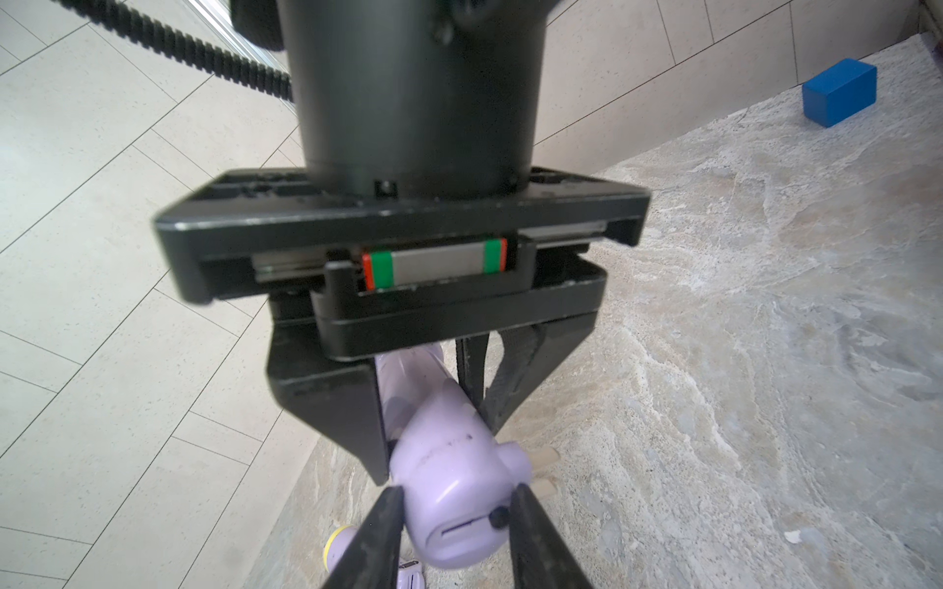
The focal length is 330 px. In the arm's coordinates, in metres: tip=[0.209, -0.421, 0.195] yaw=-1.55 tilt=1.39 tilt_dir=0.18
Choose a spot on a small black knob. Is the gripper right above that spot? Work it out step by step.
Small black knob: pixel (497, 518)
Spot straight below the gripper: (459, 495)
Error right in the picture: about 0.003 m
Error up in the picture: about -0.003 m
Picture right, in the arm's axes = (cos(yaw), sin(yaw)) = (cos(-1.55), sin(-1.55)) = (0.021, -1.000)
Picture up, in the arm's axes = (-sin(yaw), cos(yaw)) = (1.000, 0.021)
Move = error right * picture right + error up * picture up = 0.003 * (0.021, -1.000) + (-0.003) * (1.000, 0.021) = (-0.003, -0.003) m
Target = tip + move = (0.209, -0.421) + (-0.003, -0.003) = (0.206, -0.424) m
Length of the move = sqrt((-0.003)^2 + (-0.003)^2) = 0.004 m
Lined up (within 0.02 m)? 0.004 < 0.02, so yes
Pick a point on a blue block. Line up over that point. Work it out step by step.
Blue block: pixel (839, 92)
Spot straight below the gripper: (459, 495)
Error right in the picture: about 0.260 m
Error up in the picture: about 0.261 m
Picture right, in the arm's axes = (cos(yaw), sin(yaw)) = (cos(-1.55), sin(-1.55)) = (0.021, -1.000)
Picture up, in the arm's axes = (-sin(yaw), cos(yaw)) = (1.000, 0.021)
Move = error right * picture right + error up * picture up = 0.260 * (0.021, -1.000) + 0.261 * (1.000, 0.021) = (0.266, -0.255) m
Target = tip + move = (0.209, -0.421) + (0.266, -0.255) = (0.475, -0.676) m
Length of the move = sqrt(0.266^2 + (-0.255)^2) = 0.368 m
Lined up already (within 0.02 m)? 0.368 >= 0.02, so no
